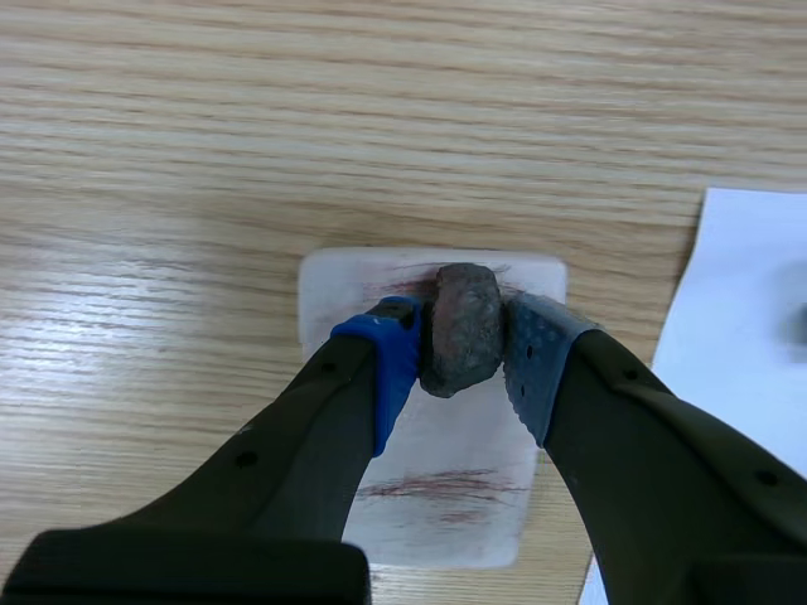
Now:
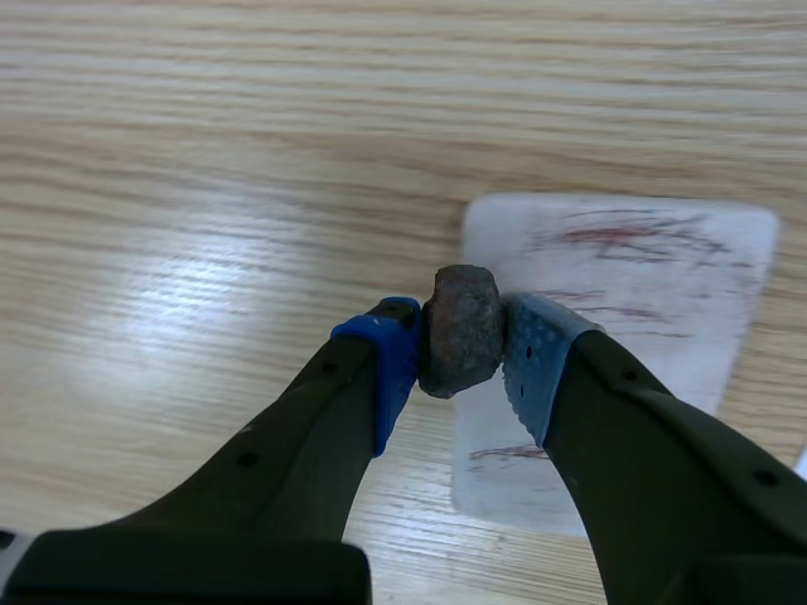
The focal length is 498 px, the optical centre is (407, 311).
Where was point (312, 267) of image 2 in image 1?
[155, 324]
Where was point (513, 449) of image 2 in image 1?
[368, 489]
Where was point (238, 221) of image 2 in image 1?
[72, 279]
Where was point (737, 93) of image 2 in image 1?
[524, 162]
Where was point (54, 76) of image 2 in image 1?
out of view
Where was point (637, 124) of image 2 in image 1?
[447, 186]
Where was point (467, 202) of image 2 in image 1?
[302, 256]
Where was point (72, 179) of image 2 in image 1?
out of view
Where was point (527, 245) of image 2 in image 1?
[358, 296]
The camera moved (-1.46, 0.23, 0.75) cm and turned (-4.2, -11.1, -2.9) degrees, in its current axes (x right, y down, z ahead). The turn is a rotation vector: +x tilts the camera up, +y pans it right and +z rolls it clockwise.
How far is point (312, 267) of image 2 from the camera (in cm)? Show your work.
Match in image 1: (155, 324)
Lens distortion: small
Without the rotation = (155, 324) rotated by (4.2, 11.1, 2.9) degrees = (267, 278)
Parallax in x = 267 − 312 = -45 px
Pixels from centre = 267 − 407 = -140 px
Depth = (focal length × move right − pixels from centre × move ahead) ÷ parallax = (498 × (-1.46) − (-140) × 0.75) ÷ (-45) = (-727.08 − (-105)) ÷ (-45) = -622.08 ÷ (-45) = 13.8 cm
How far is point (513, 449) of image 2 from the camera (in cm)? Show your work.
Match in image 1: (368, 489)
Lens distortion: small
Without the rotation = (368, 489) rotated by (4.2, 11.1, 2.9) degrees = (457, 449)
Parallax in x = 457 − 513 = -56 px
Pixels from centre = 457 − 407 = 50 px
Depth = (focal length × move right − pixels from centre × move ahead) ÷ parallax = (498 × (-1.46) − 50 × 0.75) ÷ (-56) = (-727.08 − 37.5) ÷ (-56) = -764.58 ÷ (-56) = 13.7 cm
